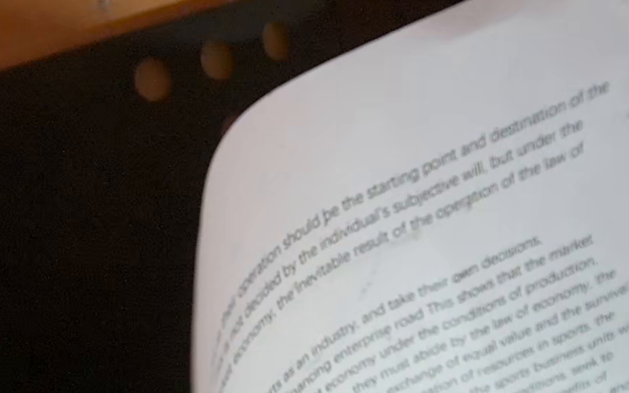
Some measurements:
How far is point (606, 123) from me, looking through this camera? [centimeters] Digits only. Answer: 14.6
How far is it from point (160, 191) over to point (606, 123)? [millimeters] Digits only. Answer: 115
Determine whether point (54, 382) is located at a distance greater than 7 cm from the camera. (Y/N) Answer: Y
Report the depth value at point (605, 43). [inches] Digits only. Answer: 5.7
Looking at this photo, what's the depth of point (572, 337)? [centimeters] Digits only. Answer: 15.3
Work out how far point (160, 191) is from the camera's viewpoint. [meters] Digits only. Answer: 0.102
